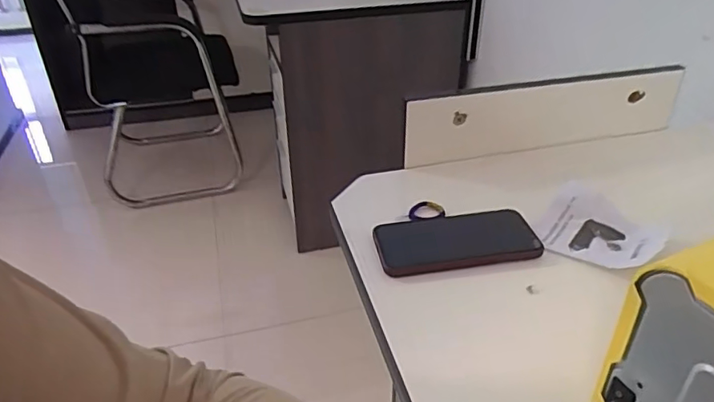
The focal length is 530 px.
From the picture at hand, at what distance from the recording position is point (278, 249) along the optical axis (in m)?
2.157

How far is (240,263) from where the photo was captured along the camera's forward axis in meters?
2.149

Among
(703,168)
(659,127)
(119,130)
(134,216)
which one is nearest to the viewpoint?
(703,168)

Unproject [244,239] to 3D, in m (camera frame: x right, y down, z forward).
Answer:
(-0.455, 0.155, 2.153)

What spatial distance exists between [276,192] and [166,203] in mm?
428

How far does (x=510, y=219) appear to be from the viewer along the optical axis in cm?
58.9

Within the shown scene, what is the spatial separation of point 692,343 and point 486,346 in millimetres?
203

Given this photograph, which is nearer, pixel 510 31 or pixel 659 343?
pixel 659 343

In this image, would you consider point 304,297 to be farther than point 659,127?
Yes

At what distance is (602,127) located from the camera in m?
0.731

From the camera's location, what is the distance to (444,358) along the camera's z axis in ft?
1.470

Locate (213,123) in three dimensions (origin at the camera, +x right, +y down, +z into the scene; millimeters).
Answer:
(-649, -348, 2417)

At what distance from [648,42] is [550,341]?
1.192 meters

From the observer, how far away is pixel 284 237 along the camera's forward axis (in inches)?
85.49

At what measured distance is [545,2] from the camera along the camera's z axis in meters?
1.353

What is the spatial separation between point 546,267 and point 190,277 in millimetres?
1822

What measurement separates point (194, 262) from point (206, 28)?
112.9 centimetres

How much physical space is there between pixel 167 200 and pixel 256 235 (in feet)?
1.224

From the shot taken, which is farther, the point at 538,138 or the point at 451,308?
the point at 538,138

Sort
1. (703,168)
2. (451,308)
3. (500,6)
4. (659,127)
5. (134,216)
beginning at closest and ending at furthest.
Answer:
(451,308)
(703,168)
(659,127)
(500,6)
(134,216)

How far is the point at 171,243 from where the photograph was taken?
83.25 inches

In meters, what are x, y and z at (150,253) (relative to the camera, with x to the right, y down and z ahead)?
(-0.811, 0.205, 2.100)

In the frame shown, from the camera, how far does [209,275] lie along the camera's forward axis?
7.007ft
